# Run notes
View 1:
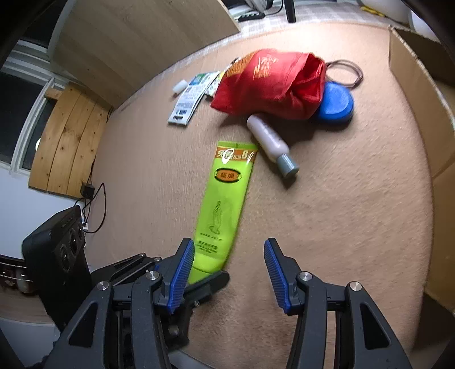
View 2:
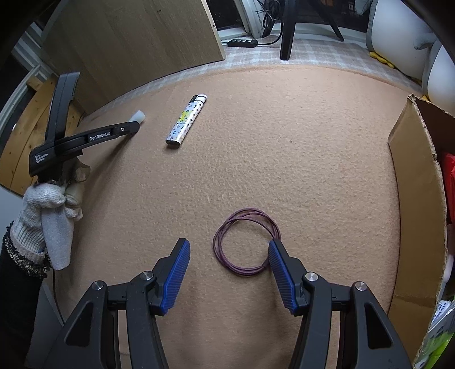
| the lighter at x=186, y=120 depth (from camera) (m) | 0.196 |
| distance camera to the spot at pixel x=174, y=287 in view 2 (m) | 0.082 |
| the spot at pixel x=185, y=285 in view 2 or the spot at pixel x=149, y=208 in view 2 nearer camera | spot at pixel x=185, y=285 in view 2 |
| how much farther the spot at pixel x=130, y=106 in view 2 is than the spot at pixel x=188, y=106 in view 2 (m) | 0.092 |
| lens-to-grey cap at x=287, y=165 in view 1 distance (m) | 0.140 |
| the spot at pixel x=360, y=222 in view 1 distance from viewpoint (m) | 0.112 |
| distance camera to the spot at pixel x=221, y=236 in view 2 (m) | 0.144 |
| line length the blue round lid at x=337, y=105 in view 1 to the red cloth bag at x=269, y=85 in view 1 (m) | 0.065 |
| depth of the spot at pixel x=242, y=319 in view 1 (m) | 0.147 |
